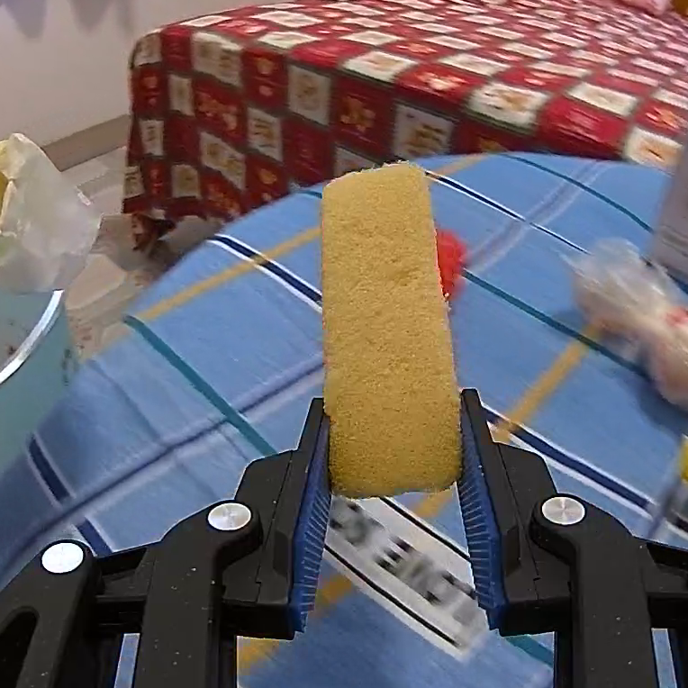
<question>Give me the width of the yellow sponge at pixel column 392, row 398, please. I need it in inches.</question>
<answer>1.1 inches.</answer>
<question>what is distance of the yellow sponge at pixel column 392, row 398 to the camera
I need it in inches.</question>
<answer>4.4 inches.</answer>
